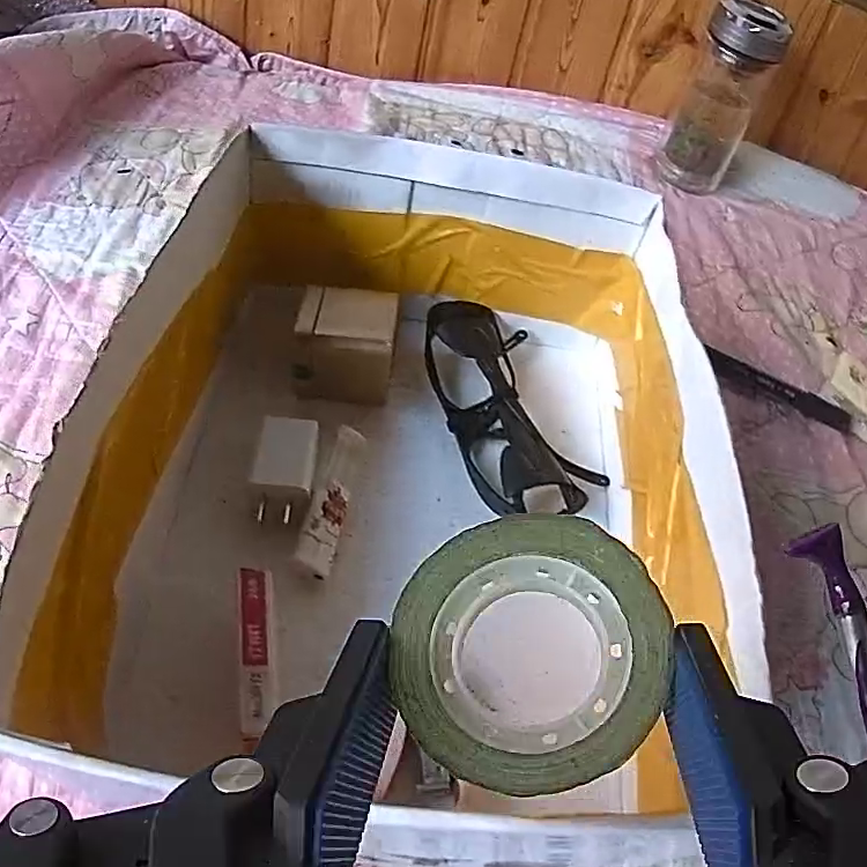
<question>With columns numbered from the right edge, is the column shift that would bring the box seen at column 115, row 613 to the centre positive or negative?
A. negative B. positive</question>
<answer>A</answer>
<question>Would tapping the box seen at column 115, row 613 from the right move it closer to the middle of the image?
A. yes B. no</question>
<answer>B</answer>
